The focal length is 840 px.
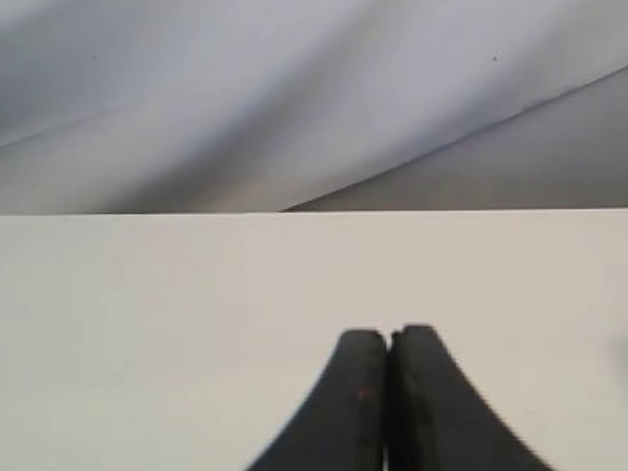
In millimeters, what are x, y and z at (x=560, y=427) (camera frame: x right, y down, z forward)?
(132, 103, 445)

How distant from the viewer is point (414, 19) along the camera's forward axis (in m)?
0.890

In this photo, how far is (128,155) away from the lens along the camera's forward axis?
96.0 centimetres

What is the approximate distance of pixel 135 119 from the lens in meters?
0.942

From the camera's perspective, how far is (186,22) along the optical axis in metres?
0.896

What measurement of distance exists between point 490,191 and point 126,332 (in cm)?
54.9

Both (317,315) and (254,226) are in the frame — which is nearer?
(317,315)

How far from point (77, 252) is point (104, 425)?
0.224 meters

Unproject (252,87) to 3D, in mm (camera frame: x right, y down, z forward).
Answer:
(-67, -163, 923)

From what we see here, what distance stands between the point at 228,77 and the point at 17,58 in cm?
22.0

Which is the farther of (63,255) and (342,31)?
(342,31)

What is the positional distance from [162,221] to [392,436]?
2.031 ft

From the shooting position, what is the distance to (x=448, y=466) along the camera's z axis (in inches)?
3.12

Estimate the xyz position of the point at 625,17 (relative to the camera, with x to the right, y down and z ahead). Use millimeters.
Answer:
(339, -237, 885)

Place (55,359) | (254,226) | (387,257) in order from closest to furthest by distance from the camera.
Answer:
(55,359) < (387,257) < (254,226)

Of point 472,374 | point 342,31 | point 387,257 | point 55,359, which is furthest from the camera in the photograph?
point 342,31

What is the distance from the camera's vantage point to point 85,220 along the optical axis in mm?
715

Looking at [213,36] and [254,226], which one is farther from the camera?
[213,36]

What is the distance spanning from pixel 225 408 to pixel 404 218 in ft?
0.894

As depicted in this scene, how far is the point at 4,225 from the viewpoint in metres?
0.714

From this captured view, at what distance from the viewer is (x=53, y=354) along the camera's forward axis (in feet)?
1.754

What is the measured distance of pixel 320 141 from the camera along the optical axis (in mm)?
951
